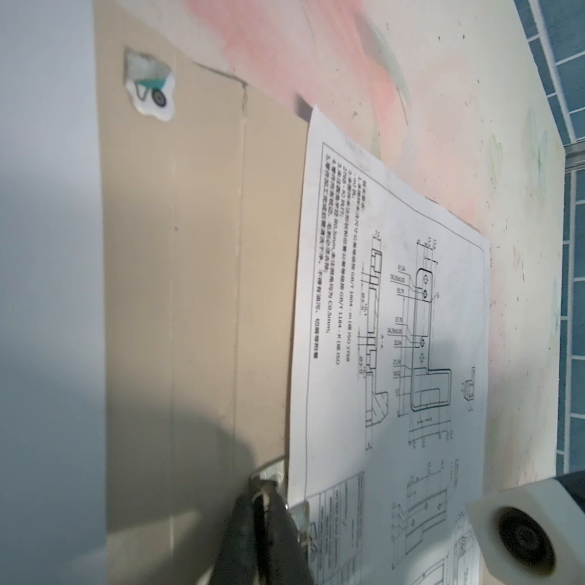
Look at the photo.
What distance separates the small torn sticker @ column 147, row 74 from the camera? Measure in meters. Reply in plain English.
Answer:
Estimated at 0.075 m.
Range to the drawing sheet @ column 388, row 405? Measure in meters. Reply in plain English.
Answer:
About 0.149 m.
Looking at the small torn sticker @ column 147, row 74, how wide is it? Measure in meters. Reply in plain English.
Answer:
Somewhere near 0.012 m.
